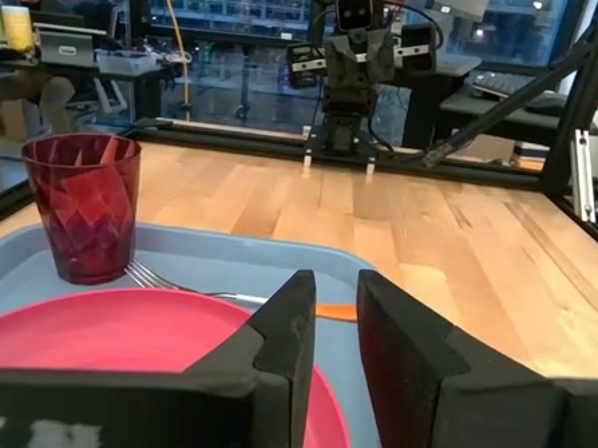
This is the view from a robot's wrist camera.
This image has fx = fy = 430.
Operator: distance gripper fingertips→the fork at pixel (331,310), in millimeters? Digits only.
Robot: 264
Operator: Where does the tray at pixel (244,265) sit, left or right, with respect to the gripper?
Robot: left
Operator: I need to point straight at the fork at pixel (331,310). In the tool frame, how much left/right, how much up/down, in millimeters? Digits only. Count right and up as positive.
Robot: (20, -146)
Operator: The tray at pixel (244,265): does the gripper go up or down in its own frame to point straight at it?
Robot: down
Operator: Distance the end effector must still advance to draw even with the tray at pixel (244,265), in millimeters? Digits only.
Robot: 285
